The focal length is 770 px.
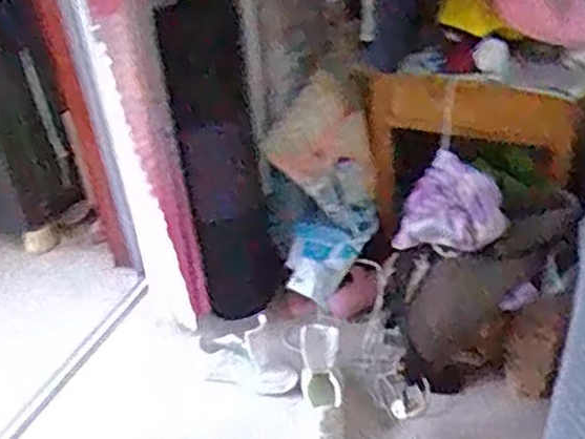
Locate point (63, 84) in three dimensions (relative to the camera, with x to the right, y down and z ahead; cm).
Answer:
(-69.7, -41.1, 236.3)

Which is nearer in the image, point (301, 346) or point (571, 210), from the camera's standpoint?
point (571, 210)

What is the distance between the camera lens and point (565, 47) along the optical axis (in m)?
1.753

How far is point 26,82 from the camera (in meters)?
2.505

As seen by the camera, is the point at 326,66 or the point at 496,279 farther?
the point at 326,66

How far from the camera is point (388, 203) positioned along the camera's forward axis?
81.25 inches

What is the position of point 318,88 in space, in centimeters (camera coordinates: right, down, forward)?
(6.8, -33.9, 199.6)

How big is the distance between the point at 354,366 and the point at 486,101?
72.6cm

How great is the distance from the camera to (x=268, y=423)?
190.7cm

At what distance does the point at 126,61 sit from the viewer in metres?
1.865

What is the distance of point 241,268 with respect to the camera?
216.9 centimetres

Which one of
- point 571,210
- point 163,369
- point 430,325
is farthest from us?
point 163,369

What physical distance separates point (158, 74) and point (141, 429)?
90.6 centimetres

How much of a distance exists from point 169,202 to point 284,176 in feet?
1.065

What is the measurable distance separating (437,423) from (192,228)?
33.47 inches

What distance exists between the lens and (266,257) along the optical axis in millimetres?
2164

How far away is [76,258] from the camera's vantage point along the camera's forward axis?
8.669 feet

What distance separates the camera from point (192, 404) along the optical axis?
198.1 cm

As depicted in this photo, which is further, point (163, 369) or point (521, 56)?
point (163, 369)

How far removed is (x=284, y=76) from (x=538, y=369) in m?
0.947

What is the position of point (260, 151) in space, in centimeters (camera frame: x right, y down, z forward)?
(-8.4, -18.1, 206.1)

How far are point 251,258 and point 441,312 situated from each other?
588 mm

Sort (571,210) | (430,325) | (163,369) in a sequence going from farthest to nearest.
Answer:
(163,369) → (430,325) → (571,210)
